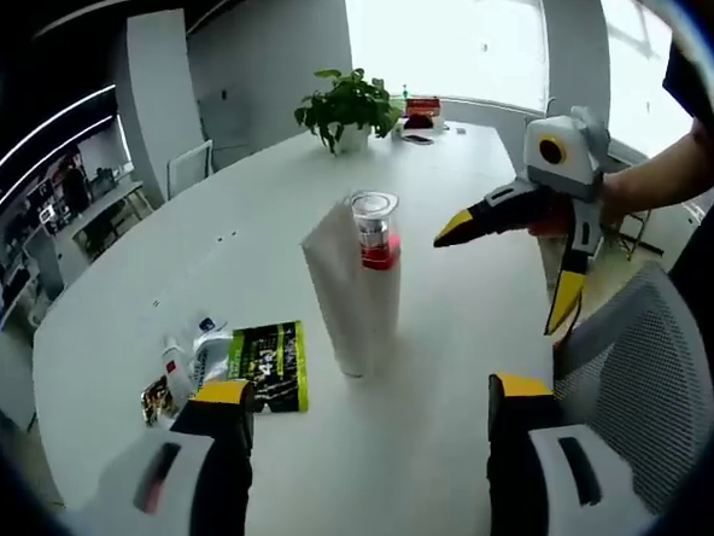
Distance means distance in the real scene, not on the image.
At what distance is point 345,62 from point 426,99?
1.194 metres

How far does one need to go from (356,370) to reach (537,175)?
0.815ft

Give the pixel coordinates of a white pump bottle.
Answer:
[376,264]

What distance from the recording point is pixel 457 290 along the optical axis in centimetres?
33.2

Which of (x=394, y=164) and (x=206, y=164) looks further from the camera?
(x=206, y=164)

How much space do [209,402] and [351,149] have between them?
960 mm

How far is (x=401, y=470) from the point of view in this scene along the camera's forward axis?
0.172 metres

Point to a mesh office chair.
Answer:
(643, 361)

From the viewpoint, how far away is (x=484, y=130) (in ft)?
4.112

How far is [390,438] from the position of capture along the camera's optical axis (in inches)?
7.79

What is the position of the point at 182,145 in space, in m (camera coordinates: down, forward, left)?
(-1.318, 2.052, 1.900)

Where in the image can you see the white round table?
[446,214]

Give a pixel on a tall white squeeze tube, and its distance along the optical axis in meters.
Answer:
(338,291), 0.145 meters

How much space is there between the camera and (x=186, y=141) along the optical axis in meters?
2.080

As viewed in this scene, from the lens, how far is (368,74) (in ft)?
6.196

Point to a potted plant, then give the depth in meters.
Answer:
(347,108), 0.742 meters

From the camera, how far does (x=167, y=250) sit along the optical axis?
1.647ft

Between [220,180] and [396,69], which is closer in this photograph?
[220,180]

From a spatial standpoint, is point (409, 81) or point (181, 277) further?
point (409, 81)

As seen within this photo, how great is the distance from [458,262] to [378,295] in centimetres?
21.3

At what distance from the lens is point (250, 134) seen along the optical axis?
269.0 cm

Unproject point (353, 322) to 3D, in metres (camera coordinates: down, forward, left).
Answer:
(0.038, 0.172, 0.002)
